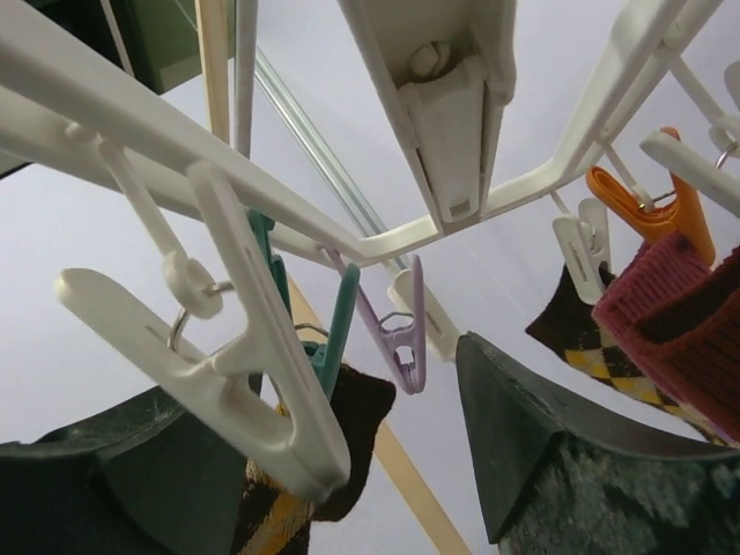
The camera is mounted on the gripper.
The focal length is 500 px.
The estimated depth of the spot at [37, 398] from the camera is 68.2 centimetres.
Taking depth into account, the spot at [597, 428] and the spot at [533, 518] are 1.9 centimetres apart.
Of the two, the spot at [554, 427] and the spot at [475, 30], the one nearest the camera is the spot at [554, 427].
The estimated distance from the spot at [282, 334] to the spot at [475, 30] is 7.4 centimetres.
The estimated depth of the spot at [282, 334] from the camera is 7.7 centimetres.
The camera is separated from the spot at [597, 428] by 7.8 centimetres.
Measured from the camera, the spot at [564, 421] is 8.1 centimetres away.
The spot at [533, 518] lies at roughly 8.3 centimetres from the camera.
